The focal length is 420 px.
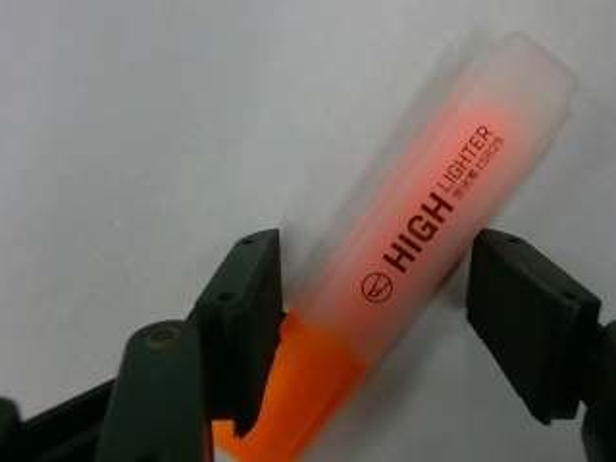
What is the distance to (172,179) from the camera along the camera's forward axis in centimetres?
11.0

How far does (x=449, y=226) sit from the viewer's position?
91 millimetres

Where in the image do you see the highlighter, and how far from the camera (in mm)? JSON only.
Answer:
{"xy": [416, 247], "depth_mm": 92}

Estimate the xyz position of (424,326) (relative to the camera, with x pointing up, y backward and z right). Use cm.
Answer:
(-2.5, -10.6, 3.0)

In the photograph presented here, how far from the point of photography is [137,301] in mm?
115

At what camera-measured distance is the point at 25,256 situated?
117mm

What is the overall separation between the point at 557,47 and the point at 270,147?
0.074 metres

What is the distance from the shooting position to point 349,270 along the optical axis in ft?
0.311

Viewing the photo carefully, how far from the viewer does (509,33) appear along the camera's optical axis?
9.5cm

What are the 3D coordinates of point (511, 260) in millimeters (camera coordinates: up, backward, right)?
(-6, -75, 38)

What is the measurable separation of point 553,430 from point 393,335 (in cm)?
5.2

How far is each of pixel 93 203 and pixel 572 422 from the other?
13.4 cm

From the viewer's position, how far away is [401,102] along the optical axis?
0.101m

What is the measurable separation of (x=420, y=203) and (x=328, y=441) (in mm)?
70

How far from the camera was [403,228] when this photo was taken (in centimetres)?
9.2

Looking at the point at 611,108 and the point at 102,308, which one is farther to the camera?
the point at 102,308
